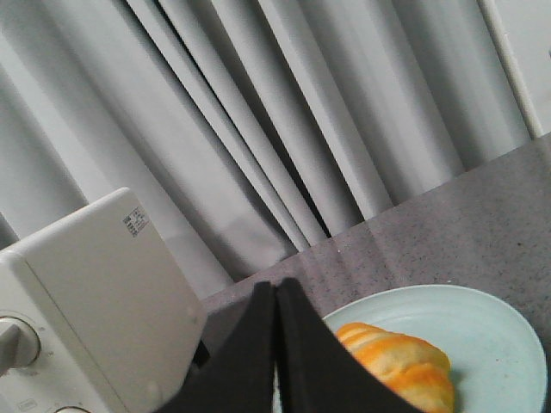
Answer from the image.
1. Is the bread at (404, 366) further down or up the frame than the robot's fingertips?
down
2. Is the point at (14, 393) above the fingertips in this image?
no
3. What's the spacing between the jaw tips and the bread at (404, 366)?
~0.165 meters
